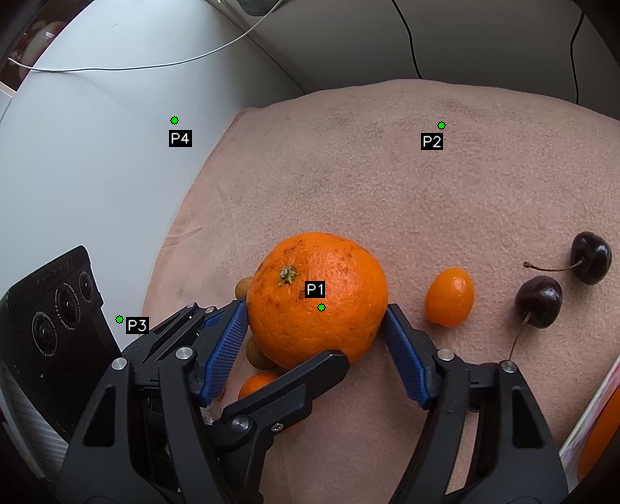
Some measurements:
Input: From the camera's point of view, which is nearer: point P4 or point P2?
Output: Point P2.
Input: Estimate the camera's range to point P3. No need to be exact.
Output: About 277 mm.
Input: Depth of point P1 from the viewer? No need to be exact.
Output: About 93 mm.
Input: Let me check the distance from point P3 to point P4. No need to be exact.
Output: About 326 mm.
